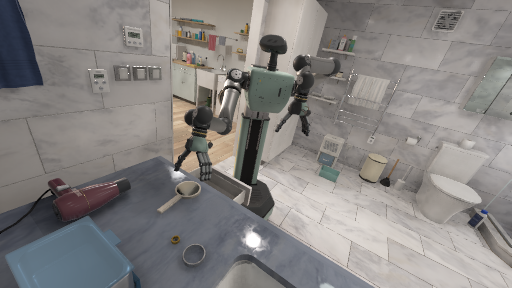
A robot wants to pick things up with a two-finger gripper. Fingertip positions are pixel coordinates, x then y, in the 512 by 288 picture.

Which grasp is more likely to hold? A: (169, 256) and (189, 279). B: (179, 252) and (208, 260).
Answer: B

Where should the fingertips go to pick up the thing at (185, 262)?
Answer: [[177, 258], [209, 254]]

